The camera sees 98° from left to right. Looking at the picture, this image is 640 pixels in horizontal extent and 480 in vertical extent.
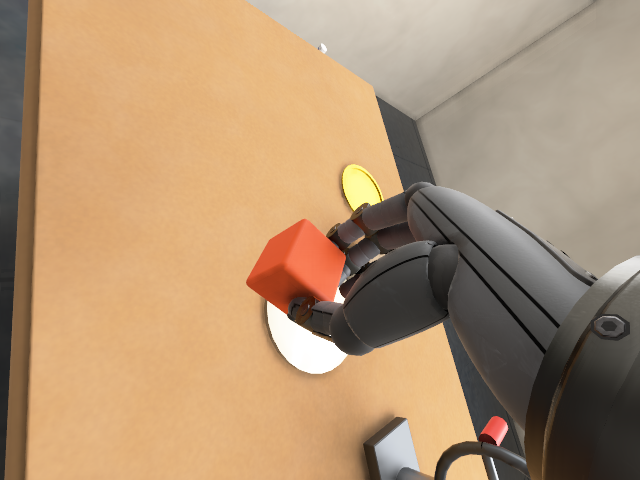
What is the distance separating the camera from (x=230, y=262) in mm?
304

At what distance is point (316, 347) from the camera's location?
13.14 inches

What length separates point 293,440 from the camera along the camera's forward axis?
11.42 inches

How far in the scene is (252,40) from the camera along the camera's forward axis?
1.466ft

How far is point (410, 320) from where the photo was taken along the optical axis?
79mm

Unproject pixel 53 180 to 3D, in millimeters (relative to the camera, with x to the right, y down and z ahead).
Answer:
(-213, -48, 223)

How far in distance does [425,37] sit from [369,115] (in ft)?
6.340

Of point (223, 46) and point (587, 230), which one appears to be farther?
point (587, 230)

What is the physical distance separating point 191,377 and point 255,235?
6.28 inches

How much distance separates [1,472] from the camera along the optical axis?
1.914 ft

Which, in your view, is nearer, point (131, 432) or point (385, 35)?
point (131, 432)

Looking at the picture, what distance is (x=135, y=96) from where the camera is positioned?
0.951 ft

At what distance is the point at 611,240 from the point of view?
6.406 ft

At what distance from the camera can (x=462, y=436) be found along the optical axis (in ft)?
1.644

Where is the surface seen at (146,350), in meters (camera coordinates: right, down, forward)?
(-0.143, 0.091, 0.230)

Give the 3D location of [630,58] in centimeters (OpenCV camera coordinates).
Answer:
(211.2, -123.4, 190.1)

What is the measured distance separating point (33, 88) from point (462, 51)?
278.3cm

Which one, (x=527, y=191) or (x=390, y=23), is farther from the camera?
(x=527, y=191)

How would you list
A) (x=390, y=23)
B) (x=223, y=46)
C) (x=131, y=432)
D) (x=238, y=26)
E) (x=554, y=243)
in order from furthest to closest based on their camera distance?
1. (x=554, y=243)
2. (x=390, y=23)
3. (x=238, y=26)
4. (x=223, y=46)
5. (x=131, y=432)

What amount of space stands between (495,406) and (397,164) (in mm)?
2096

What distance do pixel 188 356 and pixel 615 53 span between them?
3104 mm

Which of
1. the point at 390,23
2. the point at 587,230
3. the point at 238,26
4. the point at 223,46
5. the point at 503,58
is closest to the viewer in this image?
the point at 223,46

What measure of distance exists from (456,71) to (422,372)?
2775mm
